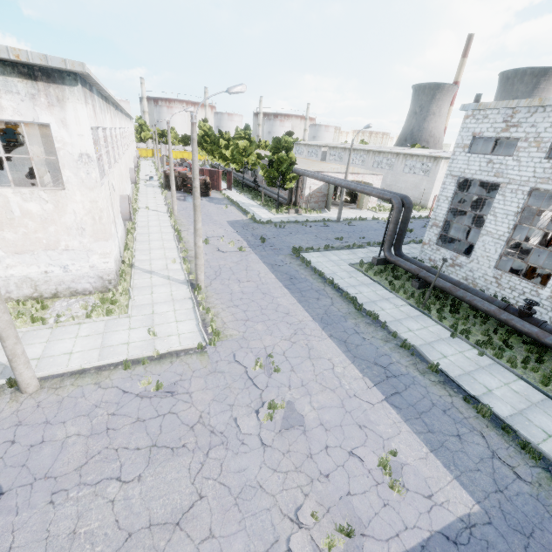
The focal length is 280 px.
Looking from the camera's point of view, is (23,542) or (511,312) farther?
(511,312)

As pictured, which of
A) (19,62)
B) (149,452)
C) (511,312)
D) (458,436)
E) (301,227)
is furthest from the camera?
(301,227)

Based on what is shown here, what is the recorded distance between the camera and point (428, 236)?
2240 cm

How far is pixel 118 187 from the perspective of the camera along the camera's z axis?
68.7 feet

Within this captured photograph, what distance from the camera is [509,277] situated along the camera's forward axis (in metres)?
17.5

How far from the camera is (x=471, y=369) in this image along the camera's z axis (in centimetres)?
1204

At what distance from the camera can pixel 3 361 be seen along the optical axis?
33.8 feet

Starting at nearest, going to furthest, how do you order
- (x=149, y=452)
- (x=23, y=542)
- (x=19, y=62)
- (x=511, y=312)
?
(x=23, y=542) → (x=149, y=452) → (x=19, y=62) → (x=511, y=312)

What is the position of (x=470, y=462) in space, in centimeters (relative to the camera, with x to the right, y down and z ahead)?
(581, 558, 835)

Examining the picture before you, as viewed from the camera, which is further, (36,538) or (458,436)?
(458,436)

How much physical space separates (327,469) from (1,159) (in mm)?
60603

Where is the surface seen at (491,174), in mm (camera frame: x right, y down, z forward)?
(13759, -6470, 17859)

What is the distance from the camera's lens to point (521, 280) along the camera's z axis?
1693 cm

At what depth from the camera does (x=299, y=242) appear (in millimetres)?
25304

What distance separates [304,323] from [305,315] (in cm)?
73

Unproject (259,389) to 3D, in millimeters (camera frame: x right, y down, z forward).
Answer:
(-603, 4112, 10127)

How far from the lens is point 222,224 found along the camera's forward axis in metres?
28.5

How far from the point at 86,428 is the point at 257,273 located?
1236 cm

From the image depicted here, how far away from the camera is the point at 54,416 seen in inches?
337

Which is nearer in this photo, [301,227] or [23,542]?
[23,542]

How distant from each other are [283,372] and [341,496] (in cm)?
442

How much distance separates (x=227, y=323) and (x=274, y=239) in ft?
44.5

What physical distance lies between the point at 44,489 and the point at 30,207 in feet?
36.4
